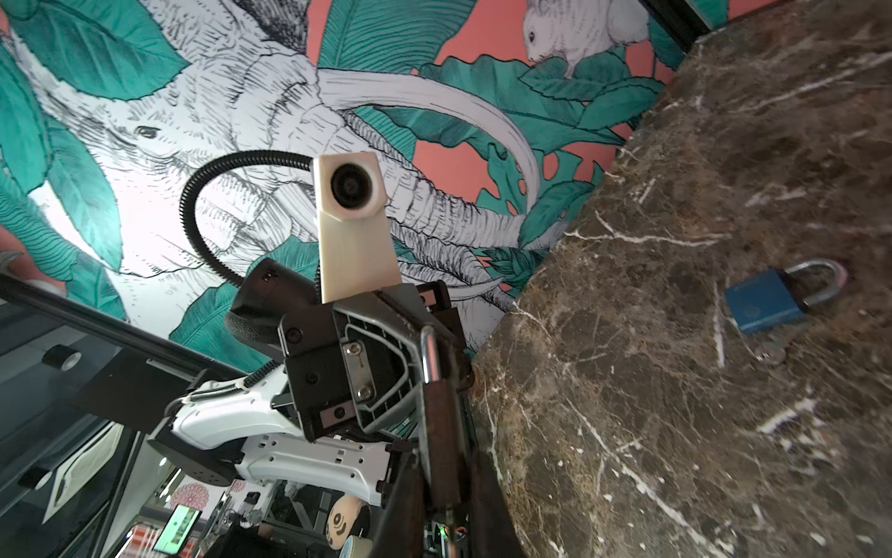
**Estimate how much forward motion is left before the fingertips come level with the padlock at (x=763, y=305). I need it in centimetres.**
16.2 centimetres.

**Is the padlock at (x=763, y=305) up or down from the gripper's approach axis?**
Down.

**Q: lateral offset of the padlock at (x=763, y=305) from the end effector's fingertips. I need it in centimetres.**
Right by 26.9 centimetres.

